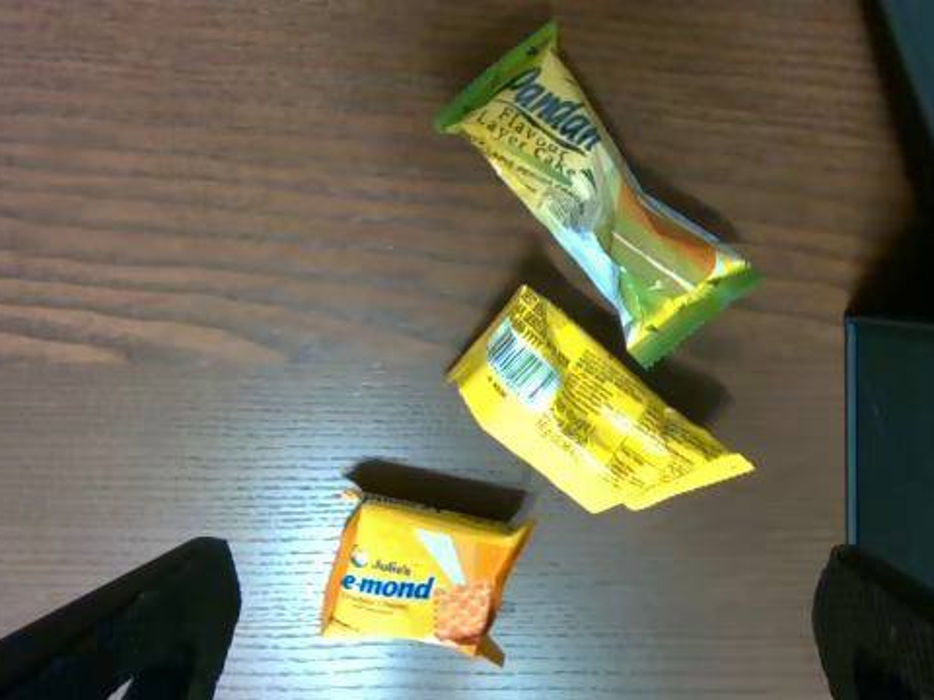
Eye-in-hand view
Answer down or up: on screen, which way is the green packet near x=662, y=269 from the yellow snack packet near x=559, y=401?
Up.
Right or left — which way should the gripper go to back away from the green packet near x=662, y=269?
Left.
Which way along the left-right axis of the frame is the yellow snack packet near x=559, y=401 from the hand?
Right.
